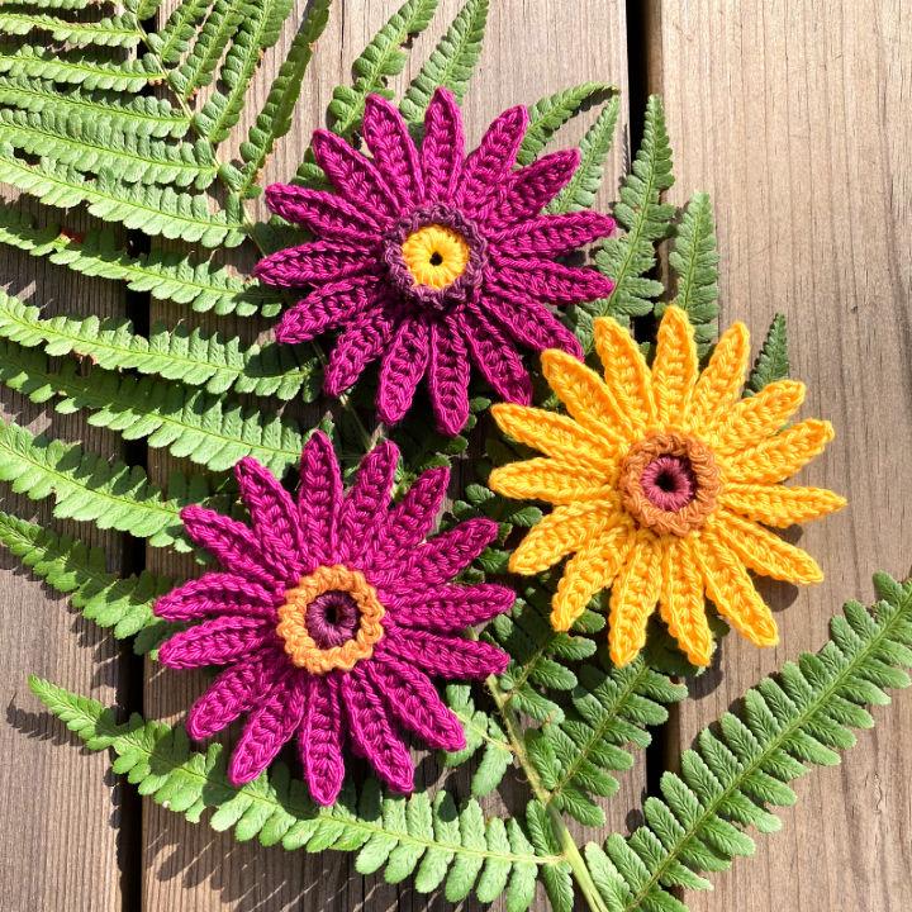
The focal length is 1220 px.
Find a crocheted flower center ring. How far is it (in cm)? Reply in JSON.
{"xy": [331, 620], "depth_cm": 35.5}
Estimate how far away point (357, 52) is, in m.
0.390
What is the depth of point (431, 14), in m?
0.379
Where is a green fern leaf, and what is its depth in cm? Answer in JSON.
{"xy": [639, 222], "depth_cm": 36.8}
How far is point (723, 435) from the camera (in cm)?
35.5
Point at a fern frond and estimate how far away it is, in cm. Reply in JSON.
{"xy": [307, 825], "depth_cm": 34.9}
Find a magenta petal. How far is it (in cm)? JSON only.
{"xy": [319, 499], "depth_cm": 35.4}
